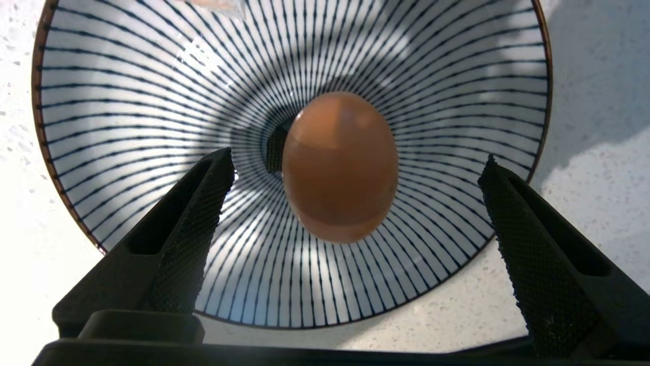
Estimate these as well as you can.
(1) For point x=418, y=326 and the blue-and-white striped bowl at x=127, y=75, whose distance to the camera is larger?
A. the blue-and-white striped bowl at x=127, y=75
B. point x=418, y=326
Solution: B
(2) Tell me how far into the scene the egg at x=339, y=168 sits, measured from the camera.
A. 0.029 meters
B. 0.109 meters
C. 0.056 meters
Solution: B
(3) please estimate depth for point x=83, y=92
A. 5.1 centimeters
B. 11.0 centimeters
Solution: B
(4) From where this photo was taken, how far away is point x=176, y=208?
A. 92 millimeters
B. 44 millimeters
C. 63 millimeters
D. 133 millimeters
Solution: A
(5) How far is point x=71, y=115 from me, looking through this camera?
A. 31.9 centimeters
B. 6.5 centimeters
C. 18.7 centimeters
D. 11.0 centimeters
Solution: D
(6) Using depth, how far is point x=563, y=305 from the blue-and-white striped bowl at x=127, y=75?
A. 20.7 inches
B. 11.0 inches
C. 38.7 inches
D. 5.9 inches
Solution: D
